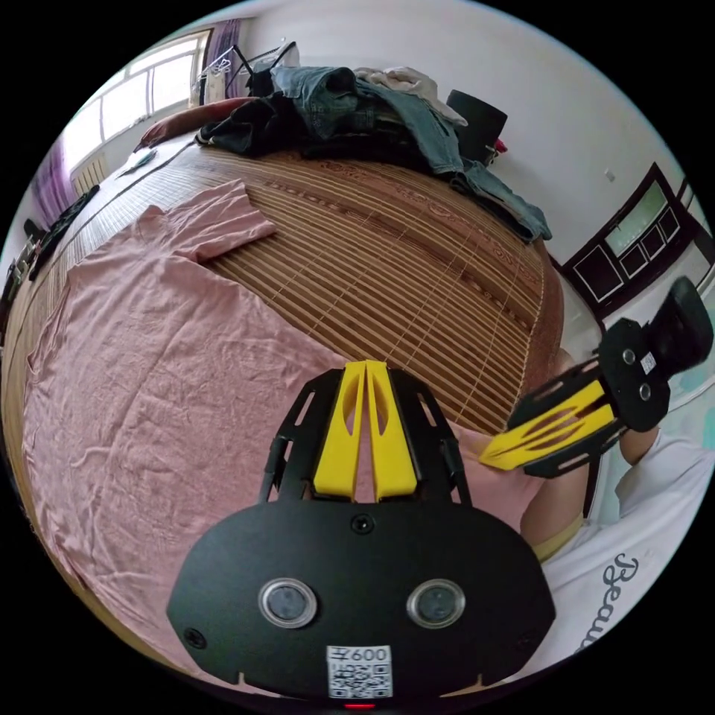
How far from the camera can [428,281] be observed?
32.6cm

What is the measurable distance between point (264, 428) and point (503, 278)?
0.491 meters

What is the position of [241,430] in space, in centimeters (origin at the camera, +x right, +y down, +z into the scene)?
(-13.6, 7.4, 20.8)

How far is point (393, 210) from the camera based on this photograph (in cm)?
36.3

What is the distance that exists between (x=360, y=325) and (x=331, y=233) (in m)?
0.195

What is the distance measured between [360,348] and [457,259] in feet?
0.890

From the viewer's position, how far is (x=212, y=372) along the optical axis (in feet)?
0.722

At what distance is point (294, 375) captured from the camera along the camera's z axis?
239 mm

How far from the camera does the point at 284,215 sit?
1.094ft

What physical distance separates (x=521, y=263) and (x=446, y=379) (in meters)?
0.389

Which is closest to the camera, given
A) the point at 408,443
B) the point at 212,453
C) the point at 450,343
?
the point at 408,443

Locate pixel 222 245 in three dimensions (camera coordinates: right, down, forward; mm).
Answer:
(-235, -202, 274)

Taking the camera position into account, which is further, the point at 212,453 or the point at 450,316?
the point at 450,316

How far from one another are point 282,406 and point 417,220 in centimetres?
42.3

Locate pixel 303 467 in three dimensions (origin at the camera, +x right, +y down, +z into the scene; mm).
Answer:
(-20, 35, 67)

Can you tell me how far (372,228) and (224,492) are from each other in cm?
47.0

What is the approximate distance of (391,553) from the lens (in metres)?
0.039

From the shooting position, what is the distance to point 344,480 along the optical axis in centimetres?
6.4

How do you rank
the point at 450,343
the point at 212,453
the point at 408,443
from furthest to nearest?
1. the point at 450,343
2. the point at 212,453
3. the point at 408,443

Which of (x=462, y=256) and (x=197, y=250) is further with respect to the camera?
(x=462, y=256)

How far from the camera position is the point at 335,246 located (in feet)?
1.053

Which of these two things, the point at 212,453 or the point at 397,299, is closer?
the point at 212,453

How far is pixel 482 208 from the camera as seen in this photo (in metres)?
0.430
